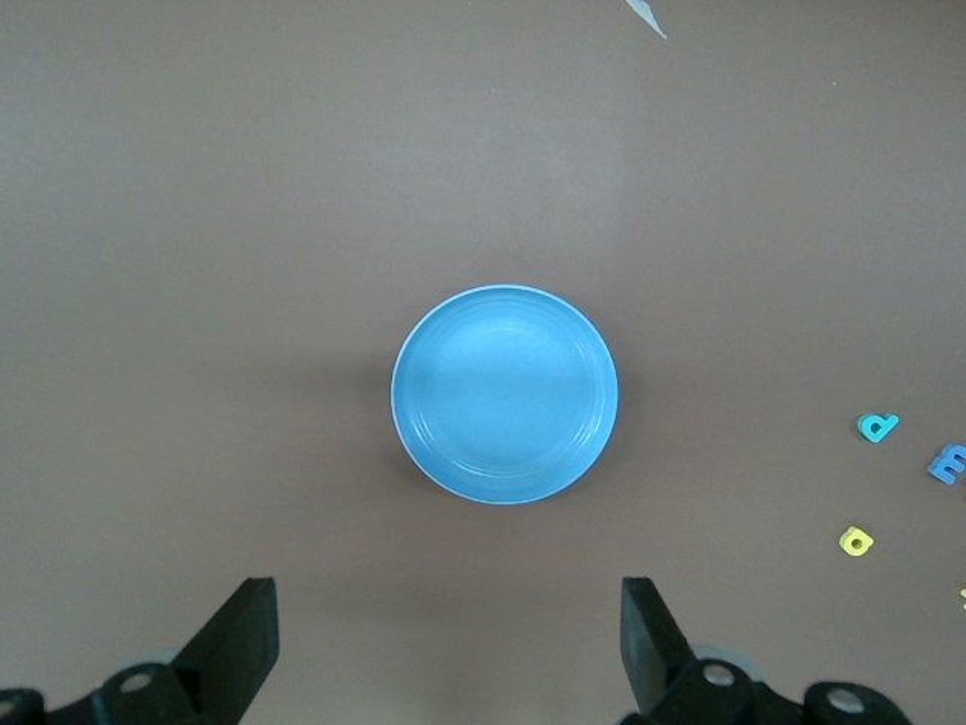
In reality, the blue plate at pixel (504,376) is twenty centimetres wide.
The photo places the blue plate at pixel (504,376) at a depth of fifty-three centimetres.
